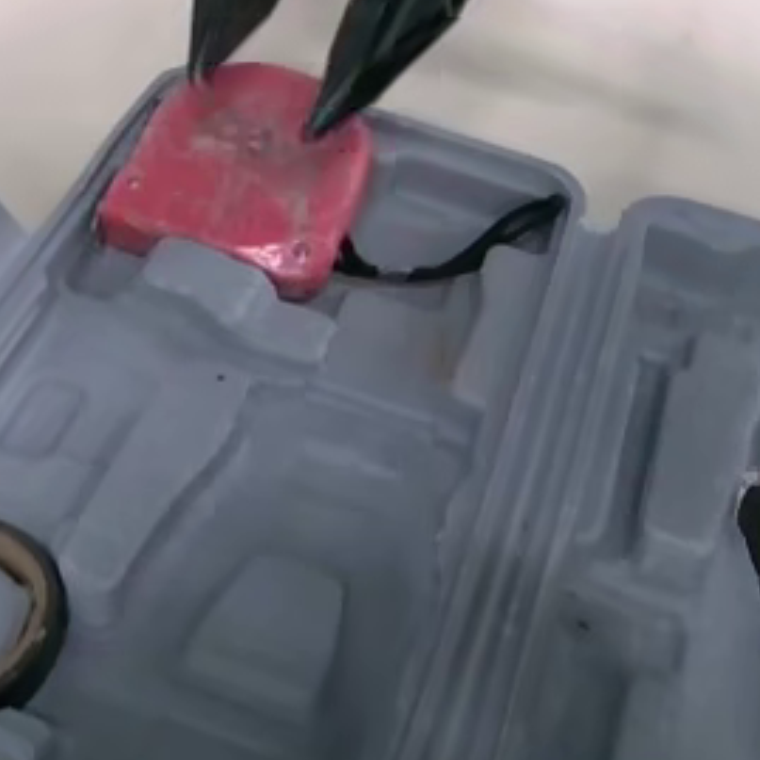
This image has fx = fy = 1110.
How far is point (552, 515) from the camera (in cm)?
22.4
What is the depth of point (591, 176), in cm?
31.6
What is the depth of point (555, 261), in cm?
26.8
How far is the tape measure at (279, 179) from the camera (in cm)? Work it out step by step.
True size ≈ 5.8 cm
Edges: (141, 139), (361, 203)
Size in the image = sqrt((361 - 141)^2 + (203 - 139)^2) = 229 px
Depth = focal length * true size / size in the image = 1110 * 5.8 / 229 = 28.1 cm
